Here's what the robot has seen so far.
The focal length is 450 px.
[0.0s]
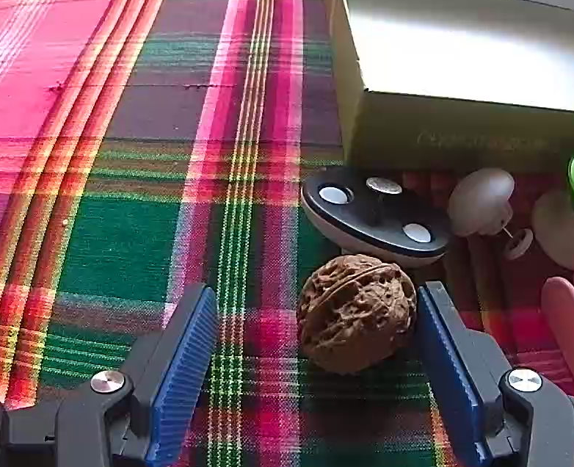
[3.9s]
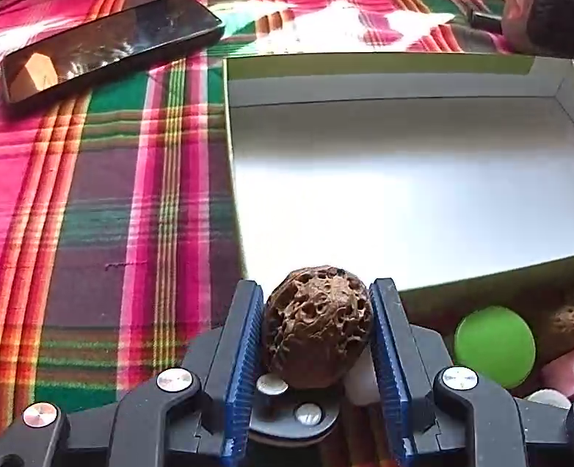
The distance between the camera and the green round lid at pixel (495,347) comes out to 14.7 cm.
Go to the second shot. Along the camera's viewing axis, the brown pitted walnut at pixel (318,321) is 10.2 cm out.
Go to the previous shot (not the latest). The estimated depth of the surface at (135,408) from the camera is 7.6 cm.
